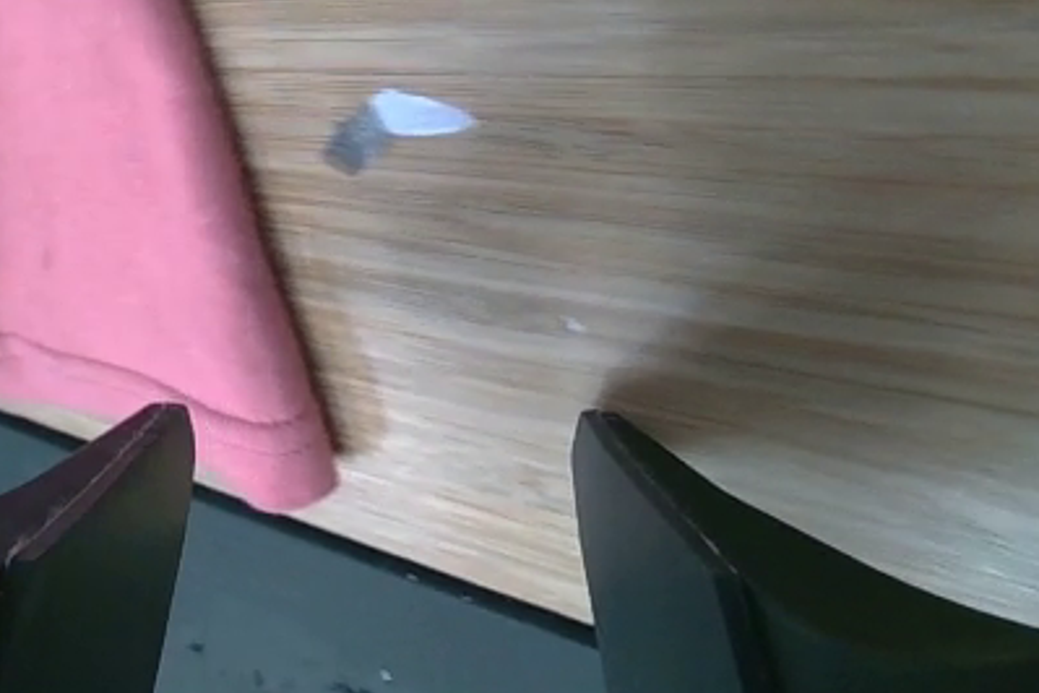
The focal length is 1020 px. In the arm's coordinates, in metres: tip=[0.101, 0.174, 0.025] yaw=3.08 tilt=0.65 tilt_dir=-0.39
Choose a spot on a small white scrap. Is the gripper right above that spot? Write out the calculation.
Small white scrap: at (407, 118)
Going straight down, the gripper lands at: (443, 363)
Gap right in the image ≈ -0.008 m
Gap up in the image ≈ 0.041 m
Image right, in the arm's axes = (cos(yaw), sin(yaw)) = (cos(3.08), sin(3.08)) = (-0.998, 0.062)
Image up, in the arm's axes = (-sin(yaw), cos(yaw)) = (-0.062, -0.998)
Move = gap right × image right + gap up × image up = -0.008 × (-0.998, 0.062) + 0.041 × (-0.062, -0.998) = (0.005, -0.041) m
Goal = tip + move = (0.101, 0.174) + (0.005, -0.041) = (0.106, 0.133) m
Length of the move = √(0.005² + (-0.041)²) = 0.041 m
Lined up (within 0.02 m)? 0.041 ≥ 0.02, so no
